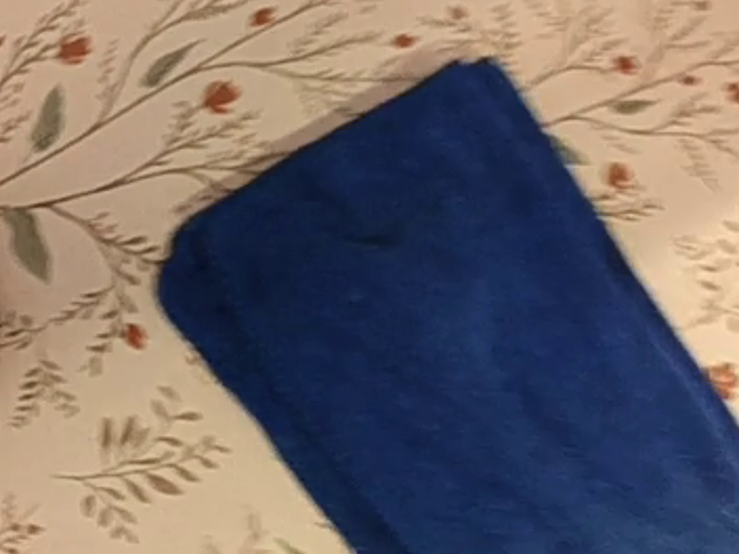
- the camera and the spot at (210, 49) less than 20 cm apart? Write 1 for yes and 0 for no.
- 0
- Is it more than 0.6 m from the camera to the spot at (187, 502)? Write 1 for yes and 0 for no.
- 0
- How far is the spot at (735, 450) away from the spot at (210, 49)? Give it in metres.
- 0.268 m
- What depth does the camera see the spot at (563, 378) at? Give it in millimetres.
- 248 mm
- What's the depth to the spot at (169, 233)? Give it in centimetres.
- 26.9 cm
